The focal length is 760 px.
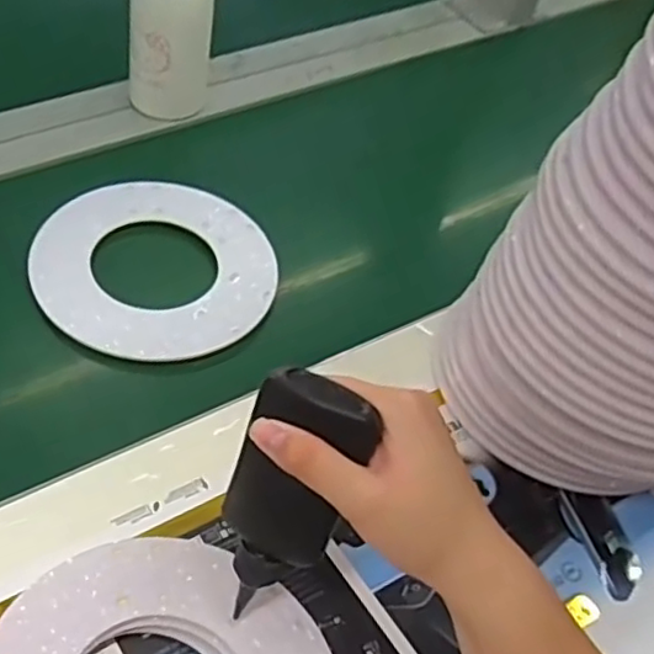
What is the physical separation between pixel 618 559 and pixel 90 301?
407 millimetres

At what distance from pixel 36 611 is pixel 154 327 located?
24.6 cm

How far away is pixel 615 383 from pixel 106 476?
1.083 feet

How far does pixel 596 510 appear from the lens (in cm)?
54.0

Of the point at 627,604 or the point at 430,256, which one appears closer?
the point at 627,604

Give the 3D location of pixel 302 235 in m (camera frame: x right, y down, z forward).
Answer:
(-0.043, -0.124, 1.134)

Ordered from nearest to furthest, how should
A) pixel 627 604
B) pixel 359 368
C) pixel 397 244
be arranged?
pixel 627 604 < pixel 359 368 < pixel 397 244

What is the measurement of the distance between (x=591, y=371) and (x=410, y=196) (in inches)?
23.83

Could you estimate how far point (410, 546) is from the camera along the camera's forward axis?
1.102 feet

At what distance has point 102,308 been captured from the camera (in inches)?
22.11

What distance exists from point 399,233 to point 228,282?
1.764ft

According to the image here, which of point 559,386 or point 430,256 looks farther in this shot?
point 430,256

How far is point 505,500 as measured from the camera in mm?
530

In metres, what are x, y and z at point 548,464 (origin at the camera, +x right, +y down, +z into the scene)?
(0.146, 0.097, 0.538)

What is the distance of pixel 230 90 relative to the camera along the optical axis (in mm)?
777

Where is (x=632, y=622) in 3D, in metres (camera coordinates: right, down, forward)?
(0.186, 0.186, 0.486)

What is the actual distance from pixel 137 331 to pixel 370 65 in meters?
0.466

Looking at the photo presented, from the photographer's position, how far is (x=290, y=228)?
1.131m

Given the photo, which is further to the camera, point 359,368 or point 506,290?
point 359,368

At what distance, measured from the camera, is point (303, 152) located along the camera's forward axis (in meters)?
1.079

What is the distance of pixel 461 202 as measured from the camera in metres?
1.091

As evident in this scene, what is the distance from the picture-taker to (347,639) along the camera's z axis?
0.438m

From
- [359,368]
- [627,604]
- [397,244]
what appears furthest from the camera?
[397,244]
